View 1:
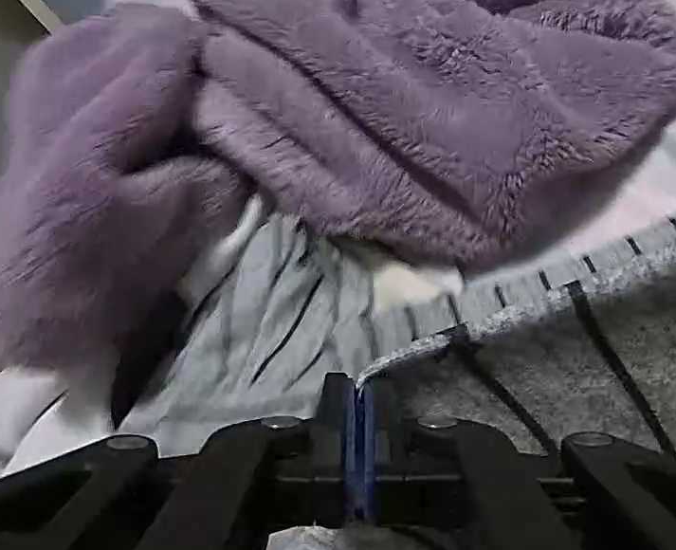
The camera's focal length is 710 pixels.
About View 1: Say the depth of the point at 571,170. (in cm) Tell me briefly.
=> I'd estimate 37.4 centimeters.
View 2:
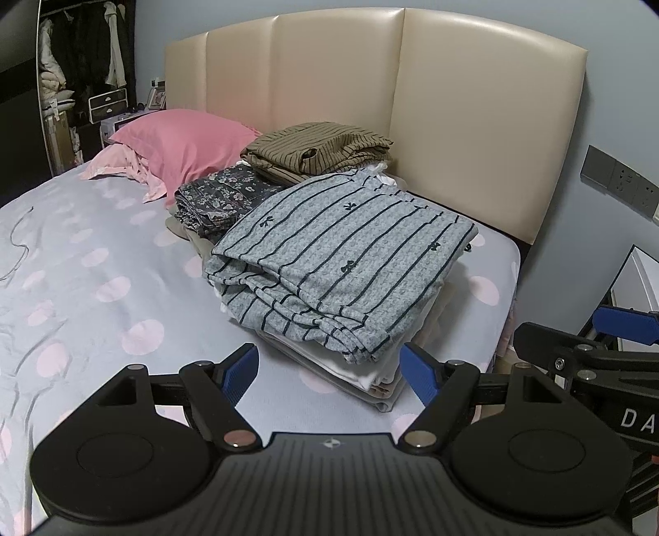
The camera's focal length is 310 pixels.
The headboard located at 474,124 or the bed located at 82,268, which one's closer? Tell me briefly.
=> The bed is the nearer one.
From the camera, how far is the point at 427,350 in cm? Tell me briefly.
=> Close to 41.1 centimeters.
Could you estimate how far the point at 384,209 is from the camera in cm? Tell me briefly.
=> 38.0 centimeters or so.
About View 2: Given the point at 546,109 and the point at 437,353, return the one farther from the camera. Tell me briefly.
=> That's the point at 546,109.
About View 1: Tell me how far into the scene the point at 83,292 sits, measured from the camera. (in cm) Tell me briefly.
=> That's 36.6 centimeters.
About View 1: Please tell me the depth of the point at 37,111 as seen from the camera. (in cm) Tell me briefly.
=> It's roughly 42.7 centimeters from the lens.
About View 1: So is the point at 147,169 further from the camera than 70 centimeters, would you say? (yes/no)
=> no
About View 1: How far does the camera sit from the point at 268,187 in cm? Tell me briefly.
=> Approximately 42.8 centimeters.
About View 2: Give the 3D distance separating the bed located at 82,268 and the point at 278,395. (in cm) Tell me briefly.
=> 49.7 centimeters
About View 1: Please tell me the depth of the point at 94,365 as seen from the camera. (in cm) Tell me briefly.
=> 39.8 centimeters, roughly.
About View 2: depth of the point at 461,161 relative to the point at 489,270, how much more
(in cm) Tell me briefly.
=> The gap is 11.2 centimeters.
